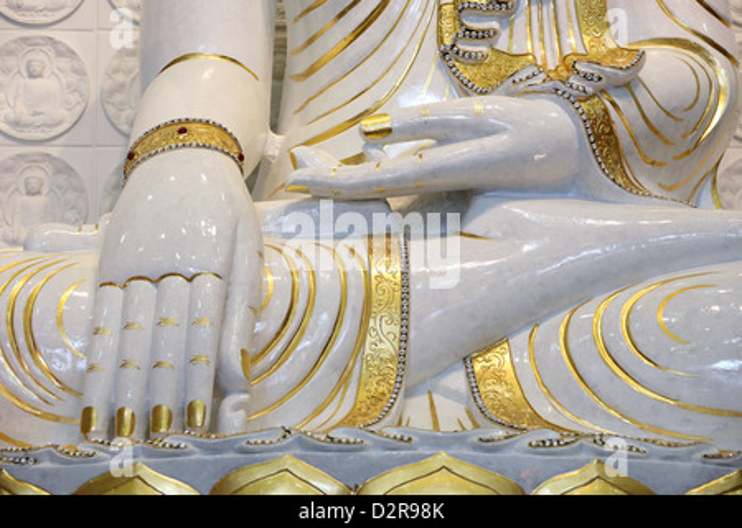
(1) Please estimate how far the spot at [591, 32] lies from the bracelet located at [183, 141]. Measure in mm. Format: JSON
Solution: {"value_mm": 1348}
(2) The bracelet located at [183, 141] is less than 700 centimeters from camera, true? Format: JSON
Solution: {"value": true}
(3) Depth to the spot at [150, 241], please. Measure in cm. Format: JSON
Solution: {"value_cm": 431.7}
